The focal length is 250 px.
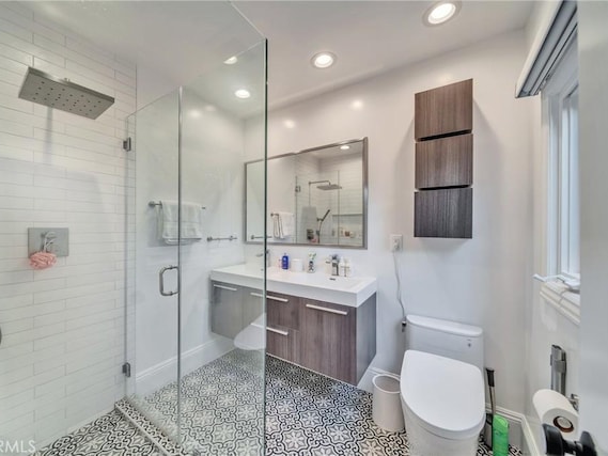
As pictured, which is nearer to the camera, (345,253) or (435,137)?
(435,137)

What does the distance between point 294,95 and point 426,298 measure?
1.99m

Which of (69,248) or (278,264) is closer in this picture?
(69,248)

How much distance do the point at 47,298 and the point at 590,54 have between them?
7.67 ft

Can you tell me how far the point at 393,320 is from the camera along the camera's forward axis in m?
1.93

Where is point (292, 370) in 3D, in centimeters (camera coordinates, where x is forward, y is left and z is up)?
(222, 11, -125)

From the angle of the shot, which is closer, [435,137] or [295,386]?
[435,137]

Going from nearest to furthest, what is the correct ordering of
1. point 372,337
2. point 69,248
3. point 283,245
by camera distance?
point 69,248 < point 372,337 < point 283,245

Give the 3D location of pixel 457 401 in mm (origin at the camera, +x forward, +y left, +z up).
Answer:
(1289, -752, -854)

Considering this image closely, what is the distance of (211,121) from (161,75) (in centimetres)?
49

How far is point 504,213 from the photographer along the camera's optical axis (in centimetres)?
162

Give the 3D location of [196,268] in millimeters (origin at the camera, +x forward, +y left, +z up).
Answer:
(1954, 864, -322)

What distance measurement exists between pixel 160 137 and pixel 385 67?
1.76m

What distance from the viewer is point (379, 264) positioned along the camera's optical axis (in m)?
2.00

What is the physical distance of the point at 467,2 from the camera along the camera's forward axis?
1.39m

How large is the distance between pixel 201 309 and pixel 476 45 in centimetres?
268

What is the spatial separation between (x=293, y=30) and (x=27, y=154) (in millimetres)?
1695

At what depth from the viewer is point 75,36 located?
4.84ft

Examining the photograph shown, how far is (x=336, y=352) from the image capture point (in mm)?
1652

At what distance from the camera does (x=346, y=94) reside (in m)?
2.13

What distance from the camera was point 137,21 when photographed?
1.45m

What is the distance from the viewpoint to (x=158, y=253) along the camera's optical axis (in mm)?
1853

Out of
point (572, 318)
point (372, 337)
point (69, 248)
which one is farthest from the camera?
point (372, 337)
